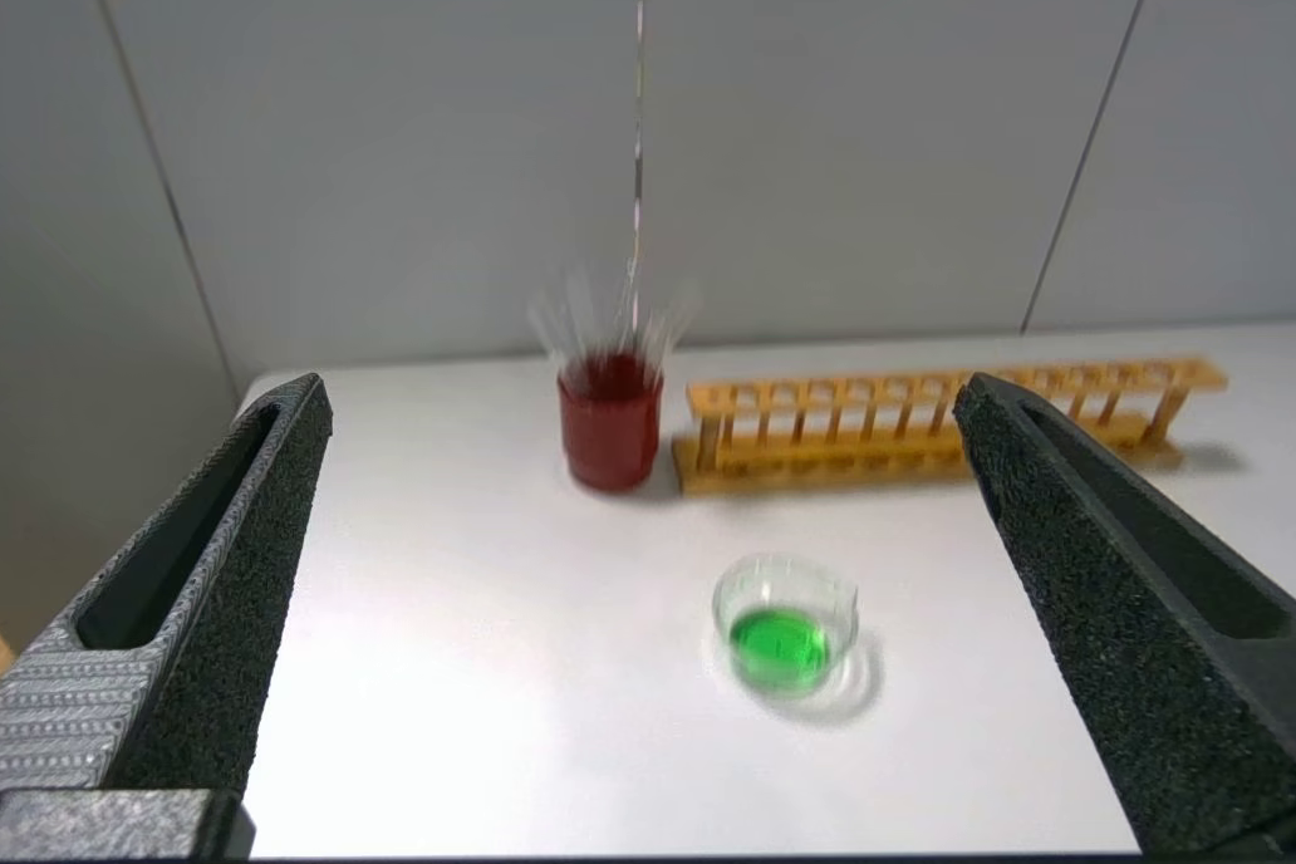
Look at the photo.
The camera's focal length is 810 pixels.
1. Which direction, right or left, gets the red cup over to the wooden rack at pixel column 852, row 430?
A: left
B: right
B
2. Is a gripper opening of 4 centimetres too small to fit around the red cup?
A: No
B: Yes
B
